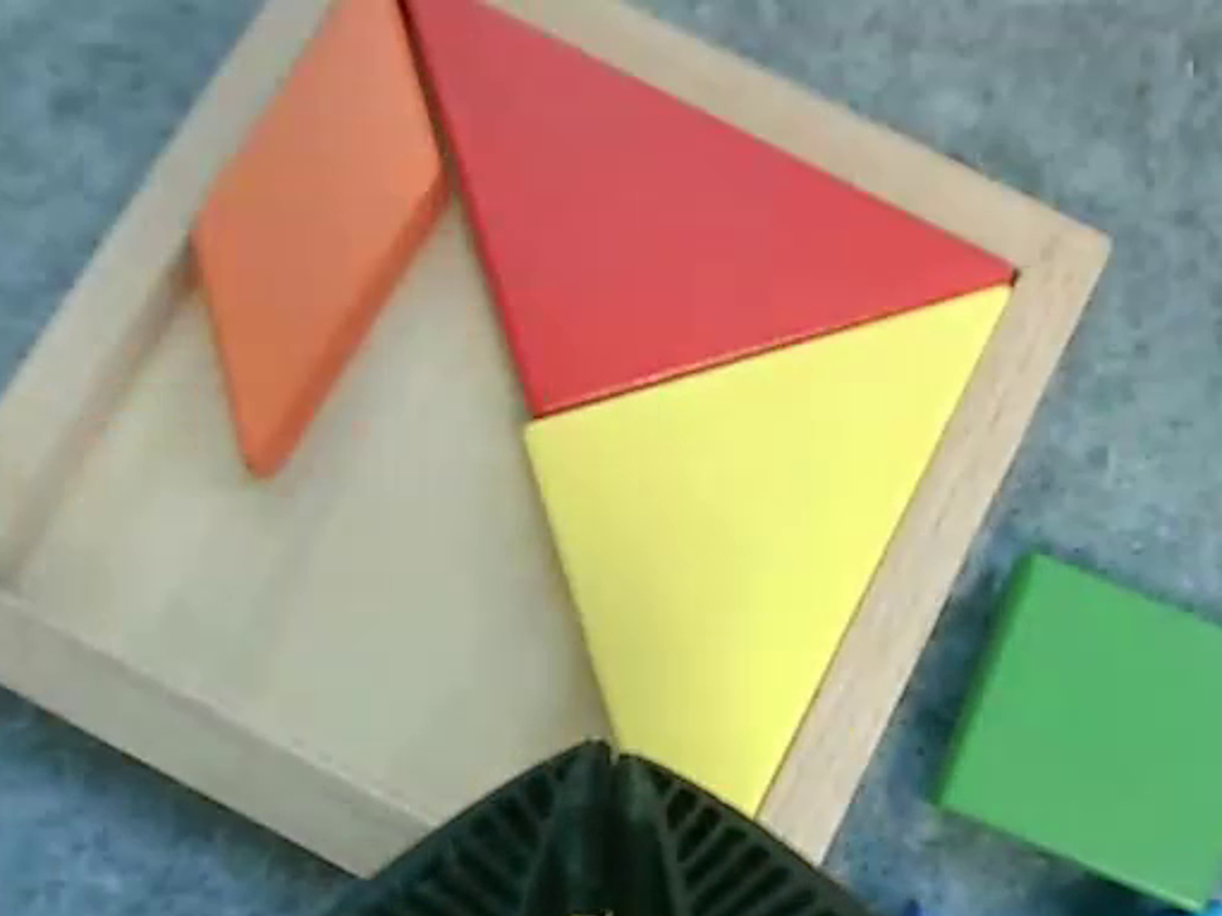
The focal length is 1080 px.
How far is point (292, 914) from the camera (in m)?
0.140
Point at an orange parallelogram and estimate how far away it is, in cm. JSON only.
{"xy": [312, 228], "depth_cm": 14.4}
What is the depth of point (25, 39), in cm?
15.8
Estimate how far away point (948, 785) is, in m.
0.136
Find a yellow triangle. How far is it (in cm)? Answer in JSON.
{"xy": [754, 527], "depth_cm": 14.0}
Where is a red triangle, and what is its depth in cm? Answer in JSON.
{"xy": [658, 216], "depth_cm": 14.6}
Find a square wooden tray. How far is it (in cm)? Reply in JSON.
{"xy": [1036, 359], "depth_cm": 14.6}
